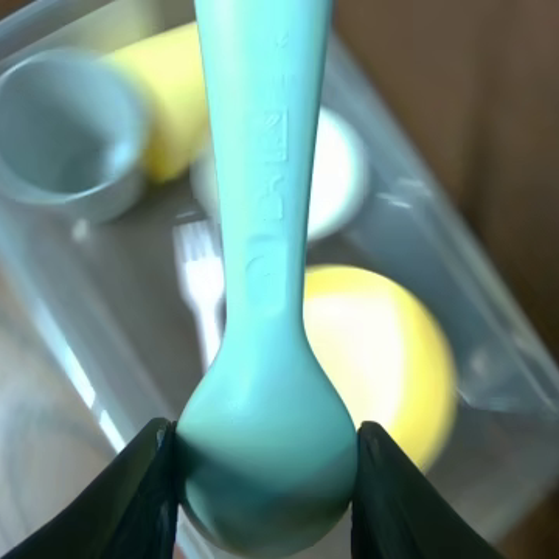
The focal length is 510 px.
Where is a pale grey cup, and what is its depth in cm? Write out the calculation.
Pixel: (58, 121)
Endpoints: (52, 210), (66, 50)
Span in the image = sqrt((66 - 52)^2 + (210 - 50)^2) = 161 px
Real span ≈ 7.8 cm
Depth = focal length * real span / span in the image = 510 * 7.8 / 161 = 24.7 cm
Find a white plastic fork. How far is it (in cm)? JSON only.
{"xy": [196, 246], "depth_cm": 32.6}
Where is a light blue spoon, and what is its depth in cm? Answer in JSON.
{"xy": [266, 426], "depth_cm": 8.1}
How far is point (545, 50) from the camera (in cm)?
36.9
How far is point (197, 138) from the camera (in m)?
0.281
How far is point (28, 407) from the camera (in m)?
0.305
